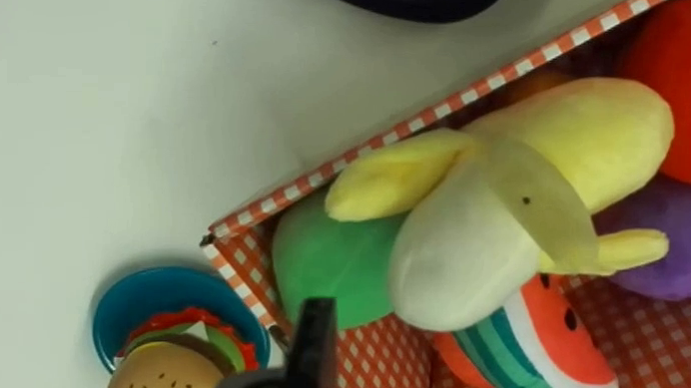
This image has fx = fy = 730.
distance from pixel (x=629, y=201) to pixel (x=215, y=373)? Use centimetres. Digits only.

22.0

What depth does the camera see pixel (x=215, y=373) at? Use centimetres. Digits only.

37.7

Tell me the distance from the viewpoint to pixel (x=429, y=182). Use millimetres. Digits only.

255

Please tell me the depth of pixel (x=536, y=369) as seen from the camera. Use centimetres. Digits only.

29.7

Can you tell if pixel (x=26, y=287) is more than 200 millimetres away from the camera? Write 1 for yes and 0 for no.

1

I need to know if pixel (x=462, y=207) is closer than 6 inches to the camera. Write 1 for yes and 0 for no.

0

